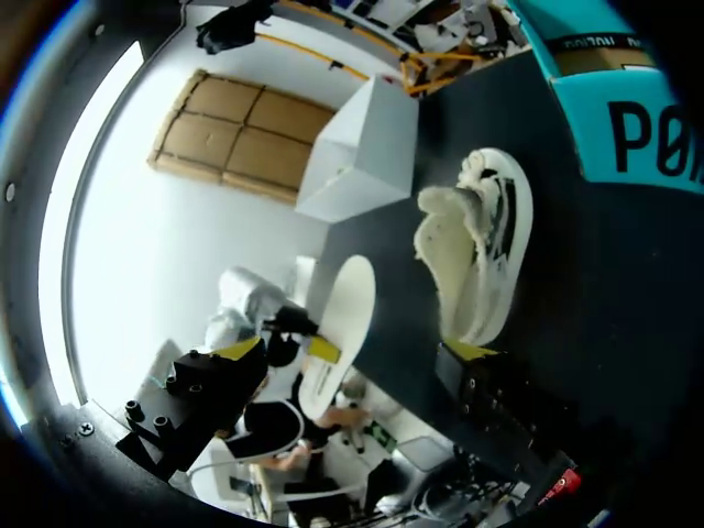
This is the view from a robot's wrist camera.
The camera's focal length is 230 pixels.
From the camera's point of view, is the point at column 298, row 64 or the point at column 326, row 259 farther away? the point at column 298, row 64
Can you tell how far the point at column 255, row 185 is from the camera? 1.31 m
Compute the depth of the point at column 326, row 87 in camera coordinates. 1.64 m
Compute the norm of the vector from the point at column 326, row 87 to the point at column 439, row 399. 2.22 m
